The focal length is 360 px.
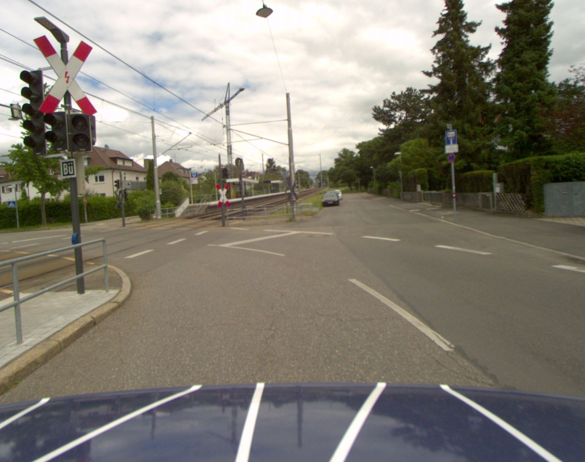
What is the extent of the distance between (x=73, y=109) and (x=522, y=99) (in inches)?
867

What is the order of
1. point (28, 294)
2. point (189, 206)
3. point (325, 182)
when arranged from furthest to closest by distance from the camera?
point (325, 182), point (189, 206), point (28, 294)

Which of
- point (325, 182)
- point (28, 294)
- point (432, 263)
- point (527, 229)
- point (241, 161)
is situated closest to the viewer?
point (28, 294)

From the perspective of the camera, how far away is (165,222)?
24.9m

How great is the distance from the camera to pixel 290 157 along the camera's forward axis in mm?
22101

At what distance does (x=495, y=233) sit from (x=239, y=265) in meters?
8.55

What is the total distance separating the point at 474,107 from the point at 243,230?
14519mm

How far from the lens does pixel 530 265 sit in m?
7.97

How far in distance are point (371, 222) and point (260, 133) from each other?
1261 centimetres

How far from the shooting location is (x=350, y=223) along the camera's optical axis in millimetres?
18550

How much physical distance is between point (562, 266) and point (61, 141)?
3921 cm

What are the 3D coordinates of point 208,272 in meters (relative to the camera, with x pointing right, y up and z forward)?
(-2.00, -0.94, 8.24)

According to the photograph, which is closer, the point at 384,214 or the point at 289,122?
the point at 384,214

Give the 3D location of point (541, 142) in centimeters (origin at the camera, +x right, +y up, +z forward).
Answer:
(1287, 469, 1975)

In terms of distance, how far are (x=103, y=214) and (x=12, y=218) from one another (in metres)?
8.71

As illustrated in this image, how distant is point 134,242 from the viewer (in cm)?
1447

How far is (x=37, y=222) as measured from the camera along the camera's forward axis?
3429cm

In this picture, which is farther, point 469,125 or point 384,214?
point 384,214

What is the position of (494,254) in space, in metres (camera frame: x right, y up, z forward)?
(4.85, -0.54, 9.29)

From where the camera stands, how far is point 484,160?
21.0 metres

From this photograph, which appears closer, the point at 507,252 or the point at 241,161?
the point at 507,252

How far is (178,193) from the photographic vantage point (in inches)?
1383

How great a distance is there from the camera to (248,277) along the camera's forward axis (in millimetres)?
7619
